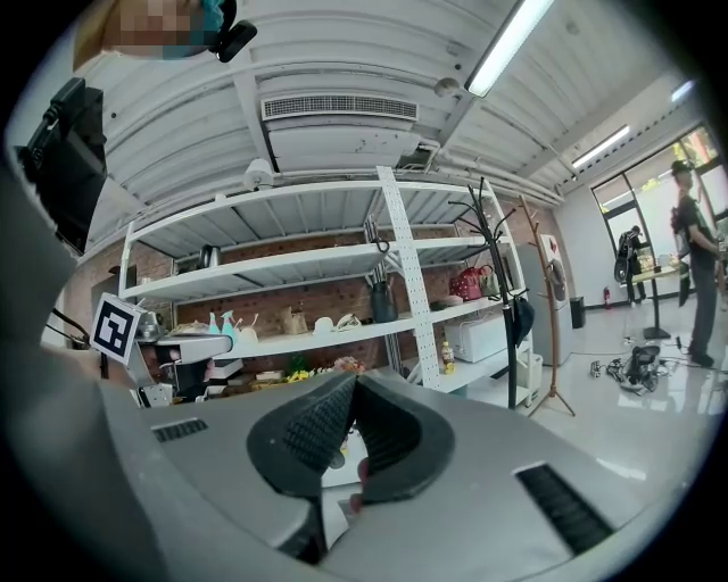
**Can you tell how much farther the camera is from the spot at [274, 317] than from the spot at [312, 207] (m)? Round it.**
About 0.3 m further away.

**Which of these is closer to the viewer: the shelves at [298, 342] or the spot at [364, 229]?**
The shelves at [298, 342] is closest.

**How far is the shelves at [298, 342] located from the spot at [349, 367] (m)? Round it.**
About 0.4 m, straight-line.

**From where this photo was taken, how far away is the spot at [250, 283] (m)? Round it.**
I'd estimate 1.1 m.

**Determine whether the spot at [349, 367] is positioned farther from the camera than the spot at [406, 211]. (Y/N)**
N

